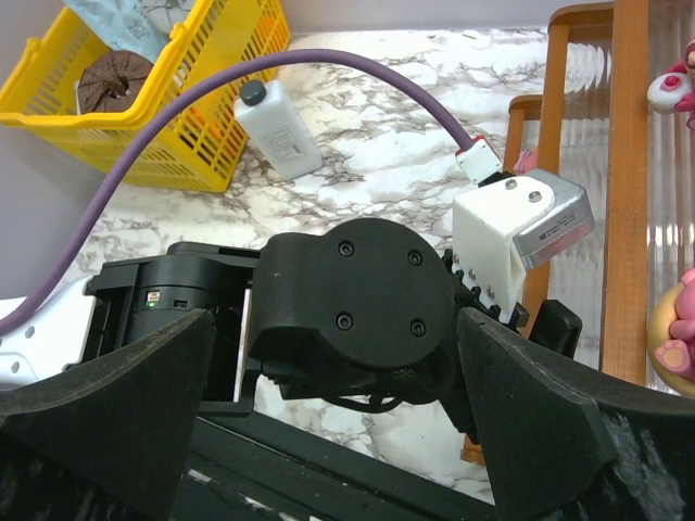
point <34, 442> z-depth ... 65 millimeters.
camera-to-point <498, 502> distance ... 108 millimeters.
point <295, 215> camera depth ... 691 millimeters.
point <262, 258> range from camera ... 159 millimeters.
